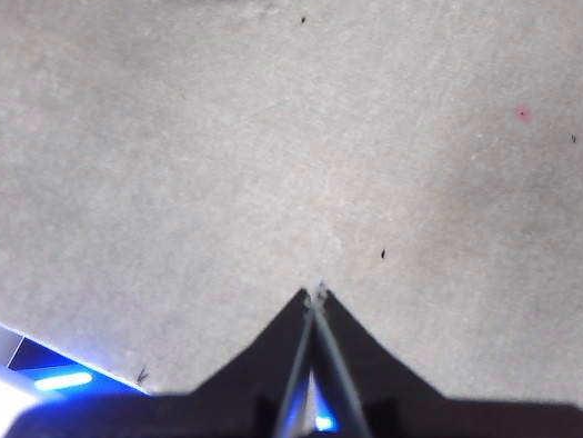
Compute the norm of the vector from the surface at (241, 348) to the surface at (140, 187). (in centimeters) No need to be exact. 12 centimeters
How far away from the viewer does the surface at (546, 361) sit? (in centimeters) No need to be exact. 31 centimeters
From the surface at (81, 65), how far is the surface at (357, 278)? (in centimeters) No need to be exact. 23 centimeters
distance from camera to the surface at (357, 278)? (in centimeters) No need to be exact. 32 centimeters
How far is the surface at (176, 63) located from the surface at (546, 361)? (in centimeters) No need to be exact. 30 centimeters
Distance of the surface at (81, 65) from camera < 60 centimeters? yes
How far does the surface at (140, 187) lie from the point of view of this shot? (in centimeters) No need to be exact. 33 centimeters
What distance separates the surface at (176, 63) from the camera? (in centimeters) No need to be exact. 34 centimeters
